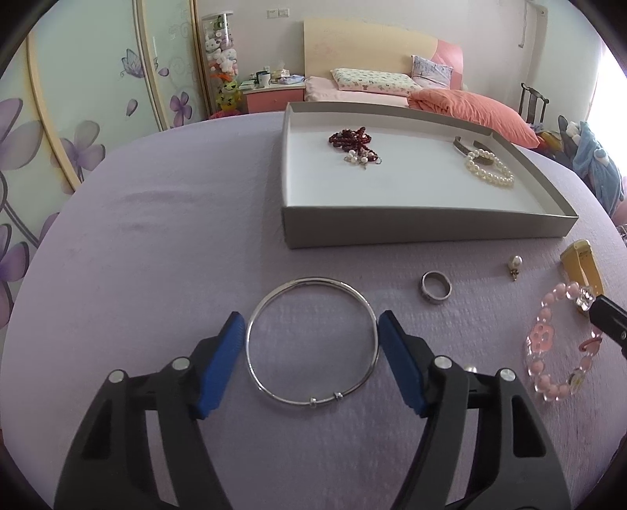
(1) camera distance: pixel (421,184) less than pixel (460,79)? Answer yes or no.
Solution: yes
(2) From pixel (213,268), how far is pixel (421,184) (cm)?
Solution: Going straight from pixel (213,268) to pixel (421,184) covers 18.7cm.
(3) Tell me the distance from the camera to pixel (303,60). (Unit: cm)
Solution: Pixel (303,60) appears at a camera distance of 150.7cm.
(4) Does pixel (283,136) sit beyond the 39cm mark from the camera? Answer yes or no.
Solution: no
(5) What's nearer the camera in this picture, pixel (415,441) or pixel (370,64)?
Solution: In this photo, of pixel (415,441) and pixel (370,64), the one closer to the camera is pixel (415,441).
(6) Between pixel (283,136) and pixel (460,79), how far is it (cm)?
Solution: Going straight from pixel (460,79) to pixel (283,136) covers 248.4cm.
(7) Camera-to-pixel (213,268) range (cm)?
Solution: In camera coordinates, pixel (213,268) has a depth of 14.5cm.
(8) Roughly how far is pixel (303,60) from pixel (370,64) in the actual scene (cm)?
Solution: The straight-line distance between pixel (303,60) and pixel (370,64) is 56.4cm.
